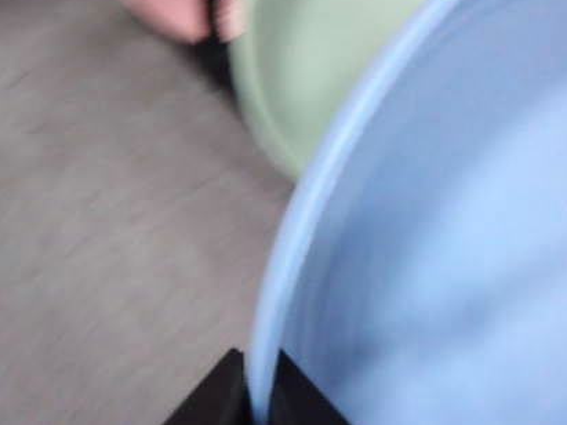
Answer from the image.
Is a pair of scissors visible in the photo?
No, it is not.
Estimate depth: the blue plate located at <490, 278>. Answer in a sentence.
The range from the camera to the blue plate located at <490, 278> is 153 mm.
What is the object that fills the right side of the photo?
It is a blue, rounded dish, such as a plate or a shallow bowl.
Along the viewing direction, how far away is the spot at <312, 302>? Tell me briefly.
The camera depth at the spot at <312, 302> is 130 mm.
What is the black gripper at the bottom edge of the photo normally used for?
It is normally used for grasping and holding objects.
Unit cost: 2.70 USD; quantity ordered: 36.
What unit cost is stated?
2.70 USD
